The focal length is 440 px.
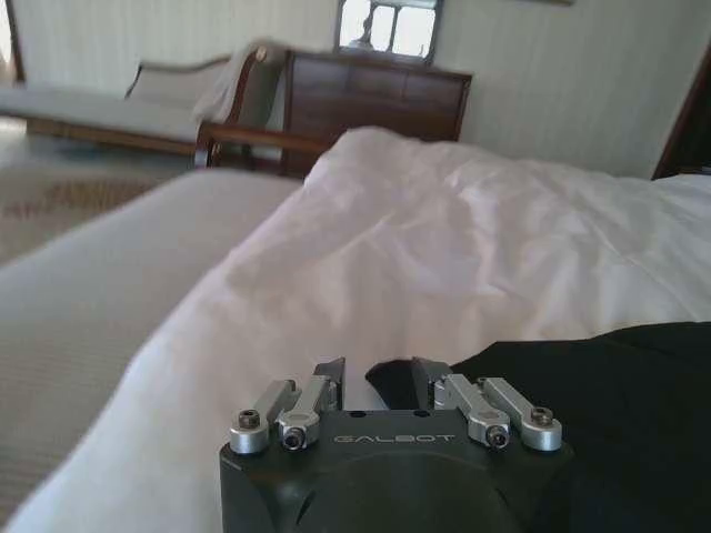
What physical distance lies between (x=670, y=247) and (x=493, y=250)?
0.349m

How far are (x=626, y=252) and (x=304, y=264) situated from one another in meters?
0.476

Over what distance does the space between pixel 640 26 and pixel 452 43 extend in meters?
1.232

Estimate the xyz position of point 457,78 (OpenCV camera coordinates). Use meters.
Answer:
(0.610, -1.192, 2.675)

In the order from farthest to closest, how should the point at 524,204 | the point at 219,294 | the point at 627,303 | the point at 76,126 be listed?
the point at 76,126 → the point at 524,204 → the point at 627,303 → the point at 219,294

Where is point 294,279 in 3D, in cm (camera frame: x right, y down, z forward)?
(-5.2, 0.6, 36.5)

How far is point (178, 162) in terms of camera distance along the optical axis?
3108 millimetres

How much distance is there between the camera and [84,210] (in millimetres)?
2143

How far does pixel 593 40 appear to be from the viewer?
9.686ft

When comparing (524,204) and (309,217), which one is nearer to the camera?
(309,217)

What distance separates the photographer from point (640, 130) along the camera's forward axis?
3151 millimetres

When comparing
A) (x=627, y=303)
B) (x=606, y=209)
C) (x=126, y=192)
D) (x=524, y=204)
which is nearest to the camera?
(x=627, y=303)

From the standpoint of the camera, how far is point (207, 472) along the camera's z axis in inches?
6.88

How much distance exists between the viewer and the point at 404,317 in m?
0.370

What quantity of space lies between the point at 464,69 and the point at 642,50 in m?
1.187

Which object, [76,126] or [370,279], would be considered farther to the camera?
[76,126]

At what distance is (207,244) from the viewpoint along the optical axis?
87.2 cm

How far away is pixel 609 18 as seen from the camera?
2895 millimetres

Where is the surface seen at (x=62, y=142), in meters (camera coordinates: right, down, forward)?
(-2.174, -0.959, 3.204)

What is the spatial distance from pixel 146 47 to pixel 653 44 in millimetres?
3550

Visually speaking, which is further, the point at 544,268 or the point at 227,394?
the point at 544,268

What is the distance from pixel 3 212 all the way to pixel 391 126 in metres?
2.127

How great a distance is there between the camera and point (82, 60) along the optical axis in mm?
3230
